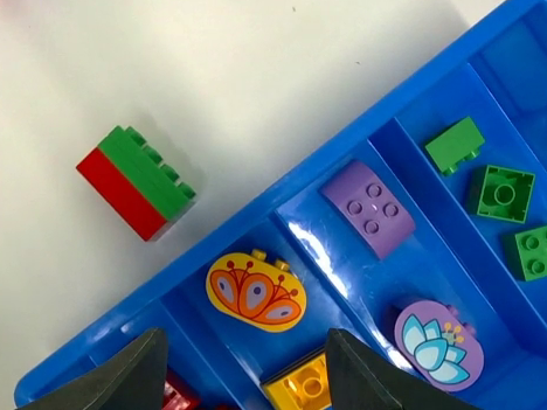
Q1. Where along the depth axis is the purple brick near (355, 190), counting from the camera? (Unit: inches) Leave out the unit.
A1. 11.2

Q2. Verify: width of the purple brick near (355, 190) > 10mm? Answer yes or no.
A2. yes

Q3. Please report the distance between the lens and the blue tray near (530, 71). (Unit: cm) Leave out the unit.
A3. 25.7

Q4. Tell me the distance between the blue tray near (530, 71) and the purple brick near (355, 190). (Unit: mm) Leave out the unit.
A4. 116

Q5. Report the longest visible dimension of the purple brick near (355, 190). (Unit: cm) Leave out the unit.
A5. 5.9

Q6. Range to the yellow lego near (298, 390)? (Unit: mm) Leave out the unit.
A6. 298

